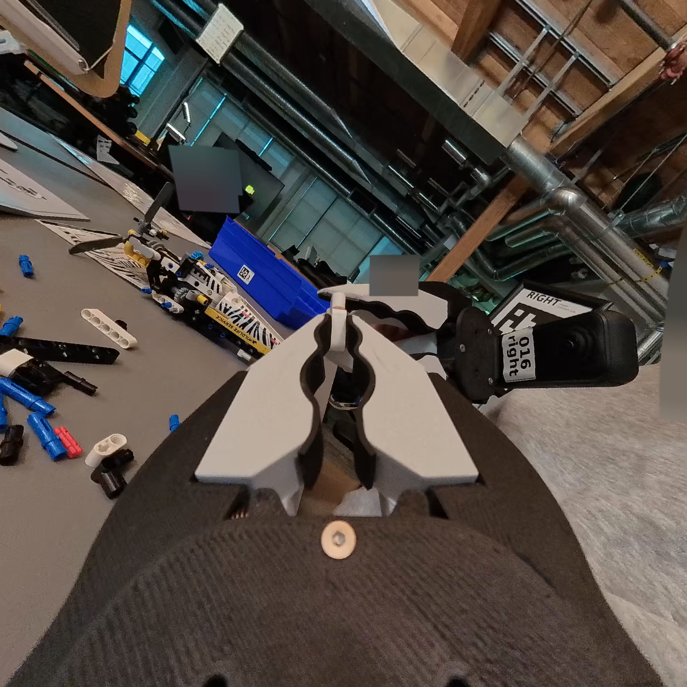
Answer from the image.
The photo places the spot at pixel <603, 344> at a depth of 6.3 inches.
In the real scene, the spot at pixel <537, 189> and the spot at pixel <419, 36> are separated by 61.0 inches, point to point.
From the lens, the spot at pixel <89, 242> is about 10.6 inches away.
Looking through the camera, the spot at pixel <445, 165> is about 154.3 inches away.
